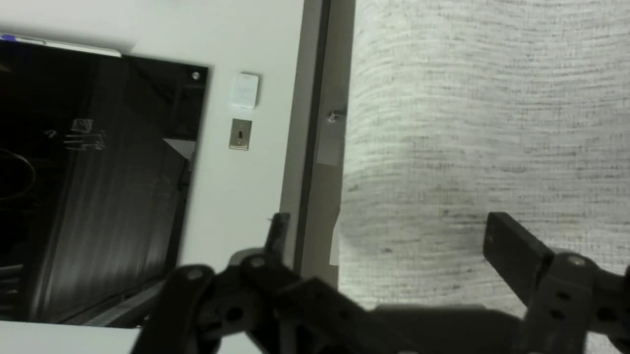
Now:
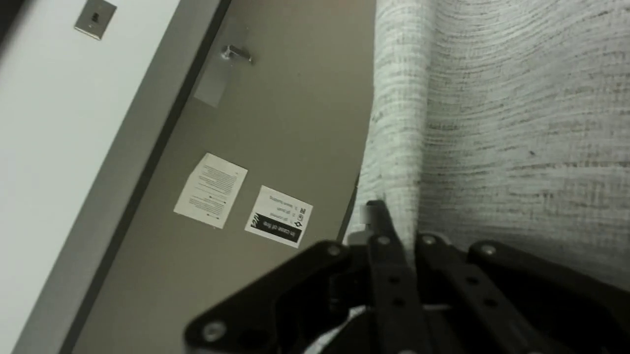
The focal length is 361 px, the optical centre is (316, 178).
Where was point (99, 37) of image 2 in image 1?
[247, 148]
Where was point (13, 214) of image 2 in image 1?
hidden
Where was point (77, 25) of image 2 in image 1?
[230, 145]
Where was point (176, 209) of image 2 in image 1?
[330, 262]
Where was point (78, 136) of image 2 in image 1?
[253, 228]
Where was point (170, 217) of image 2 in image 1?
[327, 270]
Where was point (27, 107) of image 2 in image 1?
[216, 217]
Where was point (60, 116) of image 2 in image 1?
[237, 216]
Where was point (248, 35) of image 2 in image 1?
[344, 95]
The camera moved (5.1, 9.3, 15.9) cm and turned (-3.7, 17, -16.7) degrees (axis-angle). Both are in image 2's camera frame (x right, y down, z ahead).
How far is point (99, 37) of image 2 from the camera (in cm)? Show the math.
In image 1: (247, 148)
Lens distortion: small
With the camera's turn undone = (247, 148) rotated by (3.7, -17, 16.7) degrees = (143, 83)
Parallax in y = 83 - 37 = 46 px
Pixels from centre = 83 - 178 = -95 px
Depth = (focal length * move down - pixels from centre * move ahead) / parallax = (361 * 9.3 - (-95) * 15.9) / 46 = (3357.3 - (-1510.5)) / 46 = 4867.8 / 46 = 105.8 cm
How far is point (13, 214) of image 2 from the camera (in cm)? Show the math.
In image 1: hidden, so can't triangulate
Depth: about 99.3 cm
